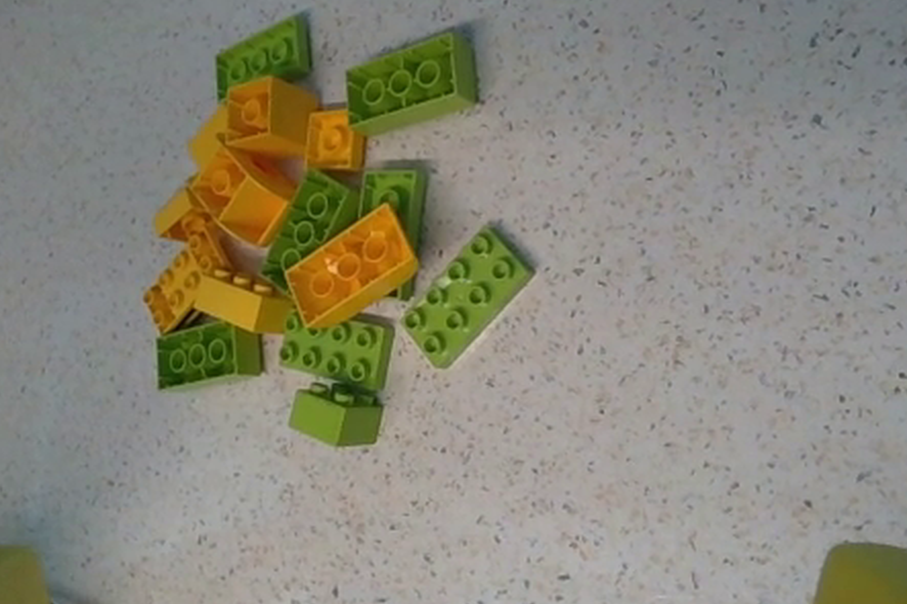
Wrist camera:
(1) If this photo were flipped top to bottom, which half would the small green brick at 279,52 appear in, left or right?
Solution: Left.
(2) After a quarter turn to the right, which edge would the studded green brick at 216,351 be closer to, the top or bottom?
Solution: Top.
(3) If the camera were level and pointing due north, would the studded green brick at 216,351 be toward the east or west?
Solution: West.
